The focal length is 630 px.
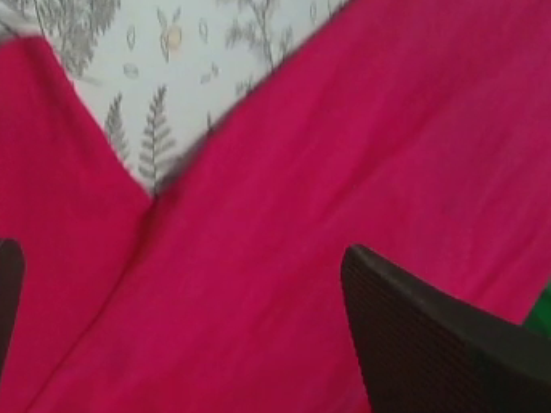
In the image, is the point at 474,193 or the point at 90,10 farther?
the point at 474,193

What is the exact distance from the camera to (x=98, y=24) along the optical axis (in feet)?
0.667

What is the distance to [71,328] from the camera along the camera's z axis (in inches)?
9.76

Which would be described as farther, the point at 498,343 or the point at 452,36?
the point at 452,36

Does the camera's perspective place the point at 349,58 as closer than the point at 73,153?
No

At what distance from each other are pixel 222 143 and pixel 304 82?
0.171ft

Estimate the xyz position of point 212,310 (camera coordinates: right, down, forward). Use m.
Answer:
(-0.031, 0.051, 0.309)

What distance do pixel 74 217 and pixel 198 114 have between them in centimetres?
6.5

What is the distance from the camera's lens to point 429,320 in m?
0.101

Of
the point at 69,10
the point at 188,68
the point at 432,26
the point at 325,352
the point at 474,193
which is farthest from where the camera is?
the point at 474,193

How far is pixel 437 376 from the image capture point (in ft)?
0.321

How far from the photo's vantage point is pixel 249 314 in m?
0.333

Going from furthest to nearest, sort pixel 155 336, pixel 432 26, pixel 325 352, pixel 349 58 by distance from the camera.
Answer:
pixel 325 352 → pixel 432 26 → pixel 349 58 → pixel 155 336

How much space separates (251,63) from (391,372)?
173 mm

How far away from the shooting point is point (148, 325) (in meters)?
0.277

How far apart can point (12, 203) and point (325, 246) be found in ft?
0.637

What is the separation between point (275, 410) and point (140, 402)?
4.85 inches

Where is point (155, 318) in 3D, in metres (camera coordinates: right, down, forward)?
(-0.054, 0.050, 0.278)

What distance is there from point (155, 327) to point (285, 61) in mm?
131

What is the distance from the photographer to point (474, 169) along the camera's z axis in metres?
0.462

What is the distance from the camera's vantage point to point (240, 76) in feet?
0.858

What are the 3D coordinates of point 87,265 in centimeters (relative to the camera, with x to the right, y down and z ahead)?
(-7.3, 2.3, 24.0)

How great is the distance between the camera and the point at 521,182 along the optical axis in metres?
0.538
